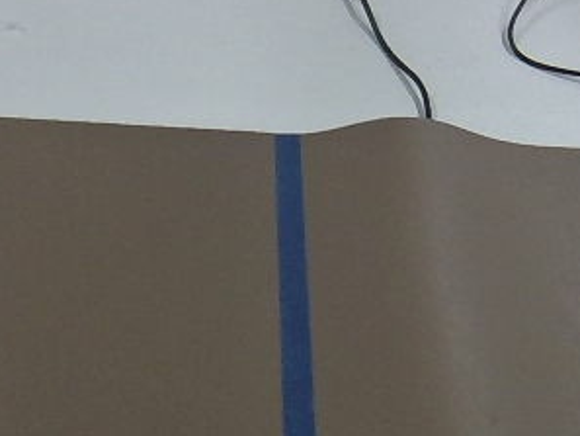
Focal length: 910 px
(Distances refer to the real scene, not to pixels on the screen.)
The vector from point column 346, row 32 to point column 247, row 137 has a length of 25.6 cm.
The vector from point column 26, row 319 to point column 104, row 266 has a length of 3.3 cm.
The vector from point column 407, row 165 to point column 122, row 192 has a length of 11.1 cm.
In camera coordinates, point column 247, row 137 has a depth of 36.7 cm.
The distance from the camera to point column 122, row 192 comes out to 34.0 cm.
